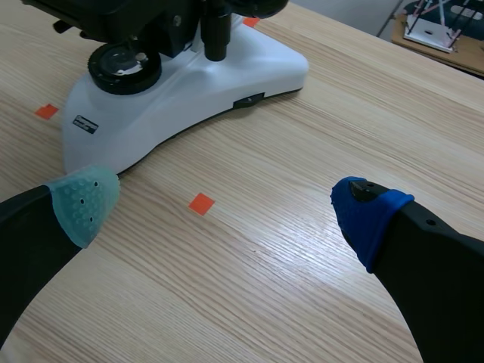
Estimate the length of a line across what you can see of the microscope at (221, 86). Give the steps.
Physical size ≈ 26.3 cm
Opposite edges: (73, 86), (302, 86)
Size in pixels = 302 - 73 = 229 px
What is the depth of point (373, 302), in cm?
27.0
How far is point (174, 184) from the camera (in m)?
0.307
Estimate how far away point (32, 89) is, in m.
0.349
